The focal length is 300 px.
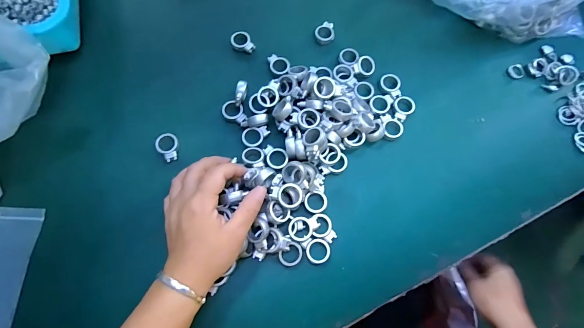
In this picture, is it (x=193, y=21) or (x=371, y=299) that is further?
(x=193, y=21)

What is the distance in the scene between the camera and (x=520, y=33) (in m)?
0.413

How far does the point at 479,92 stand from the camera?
1.330ft

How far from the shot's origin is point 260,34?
422mm

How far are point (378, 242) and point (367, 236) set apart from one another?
1.5 centimetres

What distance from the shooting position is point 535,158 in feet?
1.241

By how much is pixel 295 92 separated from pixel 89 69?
0.878 feet

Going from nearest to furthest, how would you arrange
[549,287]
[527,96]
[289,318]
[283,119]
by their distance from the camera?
[289,318] < [283,119] < [527,96] < [549,287]

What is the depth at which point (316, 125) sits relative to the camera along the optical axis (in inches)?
13.65

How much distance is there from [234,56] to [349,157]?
0.208 meters

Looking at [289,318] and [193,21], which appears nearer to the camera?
[289,318]

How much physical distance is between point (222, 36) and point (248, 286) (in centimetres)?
33.0

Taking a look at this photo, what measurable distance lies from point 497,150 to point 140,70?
468 mm

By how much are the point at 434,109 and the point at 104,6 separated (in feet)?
1.547

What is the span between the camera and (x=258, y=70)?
1.332 feet

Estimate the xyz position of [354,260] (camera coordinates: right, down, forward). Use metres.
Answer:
(0.069, 0.107, 0.336)

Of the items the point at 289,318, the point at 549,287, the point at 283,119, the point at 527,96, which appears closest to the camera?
the point at 289,318

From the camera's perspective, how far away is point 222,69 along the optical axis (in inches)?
16.02

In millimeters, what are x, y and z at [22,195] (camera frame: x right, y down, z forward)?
(-305, 36, 343)

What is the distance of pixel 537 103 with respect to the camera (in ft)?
1.324

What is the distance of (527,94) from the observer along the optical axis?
407 millimetres

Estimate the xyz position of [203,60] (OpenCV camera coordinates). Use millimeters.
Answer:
(-120, -140, 409)

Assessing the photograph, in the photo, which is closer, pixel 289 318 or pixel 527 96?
pixel 289 318
